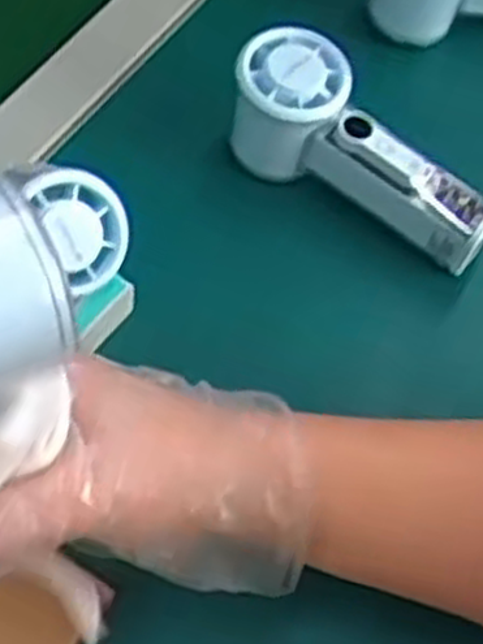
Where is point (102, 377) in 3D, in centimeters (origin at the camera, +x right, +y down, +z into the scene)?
(-4.6, 1.9, 33.3)

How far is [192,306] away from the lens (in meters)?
0.620

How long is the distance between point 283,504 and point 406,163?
239 millimetres

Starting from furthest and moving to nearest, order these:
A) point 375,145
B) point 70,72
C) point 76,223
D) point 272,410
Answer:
point 70,72 > point 375,145 > point 76,223 > point 272,410

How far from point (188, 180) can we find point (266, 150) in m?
0.055

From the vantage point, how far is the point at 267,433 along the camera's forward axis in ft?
1.143

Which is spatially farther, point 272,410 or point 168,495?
point 272,410

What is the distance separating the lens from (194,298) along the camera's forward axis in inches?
24.26

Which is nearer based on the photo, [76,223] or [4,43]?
[76,223]

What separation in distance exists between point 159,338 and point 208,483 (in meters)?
0.325

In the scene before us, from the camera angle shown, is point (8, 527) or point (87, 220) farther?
point (87, 220)

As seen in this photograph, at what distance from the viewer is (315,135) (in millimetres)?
510

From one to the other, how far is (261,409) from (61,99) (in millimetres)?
473

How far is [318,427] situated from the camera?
0.367 m

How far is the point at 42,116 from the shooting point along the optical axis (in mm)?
787

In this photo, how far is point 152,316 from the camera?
0.626m

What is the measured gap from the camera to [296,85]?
50.0cm

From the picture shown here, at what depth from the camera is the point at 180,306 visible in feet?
2.040

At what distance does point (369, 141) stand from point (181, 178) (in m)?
0.111

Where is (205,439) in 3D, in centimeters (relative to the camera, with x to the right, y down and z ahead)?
(-1.2, 3.9, 33.1)

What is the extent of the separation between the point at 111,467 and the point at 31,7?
1.862ft

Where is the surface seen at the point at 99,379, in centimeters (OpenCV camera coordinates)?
(-4.7, 1.9, 33.0)

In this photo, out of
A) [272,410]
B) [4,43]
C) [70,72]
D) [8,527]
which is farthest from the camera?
[4,43]
